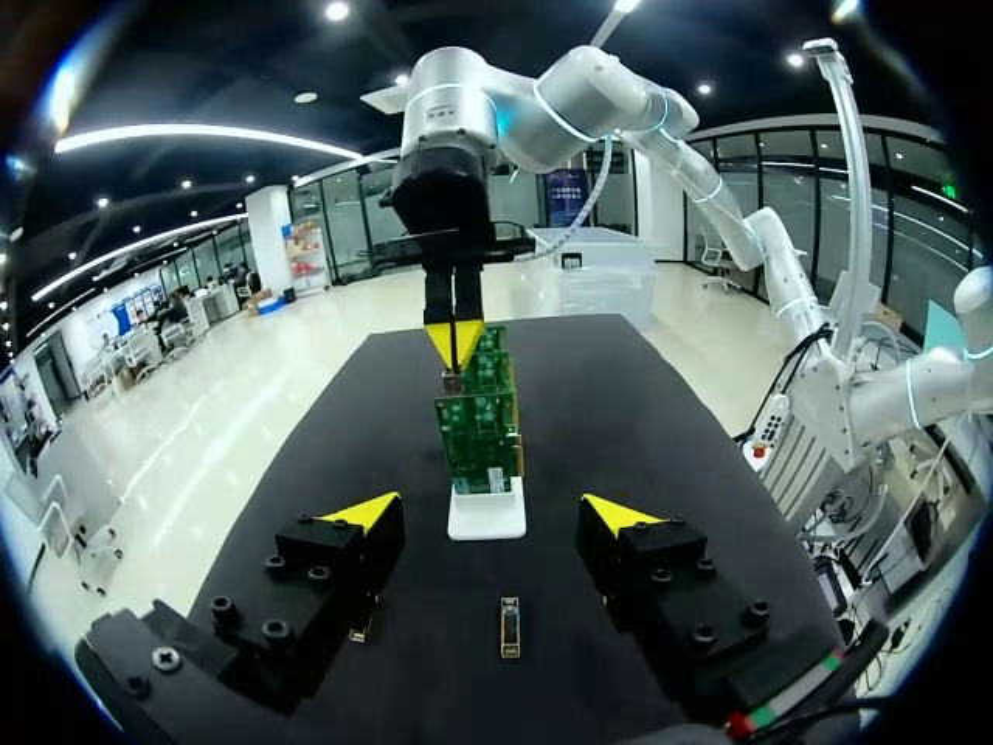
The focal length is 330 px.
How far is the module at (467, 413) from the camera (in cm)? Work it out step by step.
True span ≈ 6.4 cm
Edge pixels: (438, 418), (515, 406)
Span in the image = √((515 − 438)² + (418 − 406)²) = 78 px
Depth = focal length × true span ÷ span in the image = 330 × 6.4 ÷ 78 = 27.1 cm
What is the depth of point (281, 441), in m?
1.72
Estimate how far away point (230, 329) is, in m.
4.25
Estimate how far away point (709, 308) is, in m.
3.20
